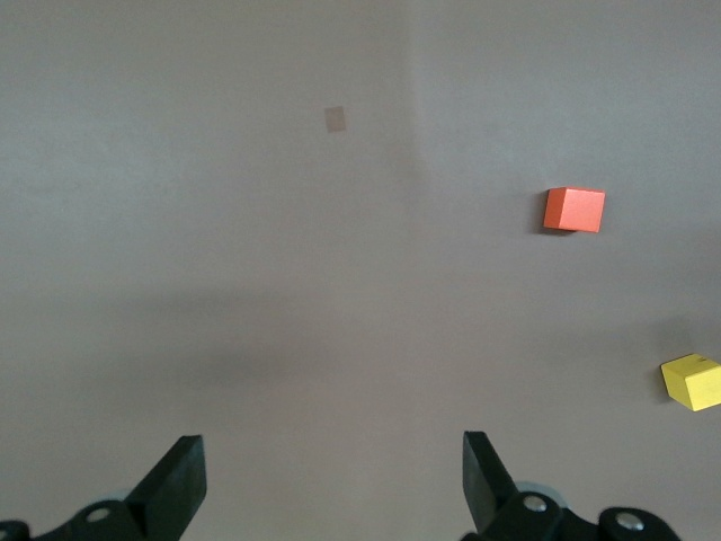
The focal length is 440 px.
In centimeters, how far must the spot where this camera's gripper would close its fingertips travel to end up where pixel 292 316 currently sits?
42.5

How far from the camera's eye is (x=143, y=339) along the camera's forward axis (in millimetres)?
586

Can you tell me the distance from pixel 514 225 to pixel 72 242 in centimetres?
57.6

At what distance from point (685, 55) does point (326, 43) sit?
1.448 ft

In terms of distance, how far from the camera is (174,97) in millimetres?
540

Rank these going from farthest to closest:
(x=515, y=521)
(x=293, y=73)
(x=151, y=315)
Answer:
(x=151, y=315) > (x=293, y=73) > (x=515, y=521)

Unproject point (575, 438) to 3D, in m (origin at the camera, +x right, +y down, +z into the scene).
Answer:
(0.296, 0.229, 0.608)

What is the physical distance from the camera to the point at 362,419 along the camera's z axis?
1.978 feet

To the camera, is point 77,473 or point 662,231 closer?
point 662,231

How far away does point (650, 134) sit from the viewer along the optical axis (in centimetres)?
54.7

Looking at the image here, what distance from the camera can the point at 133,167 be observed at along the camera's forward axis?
0.55m

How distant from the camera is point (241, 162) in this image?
0.55 metres

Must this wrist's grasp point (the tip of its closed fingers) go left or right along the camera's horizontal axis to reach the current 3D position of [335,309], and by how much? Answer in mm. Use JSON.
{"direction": "left", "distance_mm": 28}

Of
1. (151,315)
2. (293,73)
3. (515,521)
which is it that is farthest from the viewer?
(151,315)

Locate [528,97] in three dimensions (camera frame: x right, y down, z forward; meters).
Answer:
(0.205, -0.222, 0.540)

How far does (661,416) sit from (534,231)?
0.32 m

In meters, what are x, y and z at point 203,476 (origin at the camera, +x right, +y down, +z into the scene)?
(-0.058, 0.072, 0.155)

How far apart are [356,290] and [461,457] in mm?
280

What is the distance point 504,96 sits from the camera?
0.54 meters

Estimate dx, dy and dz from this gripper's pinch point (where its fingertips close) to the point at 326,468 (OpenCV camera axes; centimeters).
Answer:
(-4.3, 21.0, 44.9)

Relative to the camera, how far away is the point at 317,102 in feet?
1.77

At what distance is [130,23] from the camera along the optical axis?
52.7cm

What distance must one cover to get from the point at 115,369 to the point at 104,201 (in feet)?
0.74

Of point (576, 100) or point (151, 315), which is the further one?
point (151, 315)

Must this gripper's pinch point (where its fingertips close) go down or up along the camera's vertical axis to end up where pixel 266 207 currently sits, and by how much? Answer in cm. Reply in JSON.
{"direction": "up", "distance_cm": 14.9}

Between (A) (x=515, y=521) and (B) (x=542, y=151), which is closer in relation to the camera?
(A) (x=515, y=521)

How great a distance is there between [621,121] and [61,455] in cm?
87.7
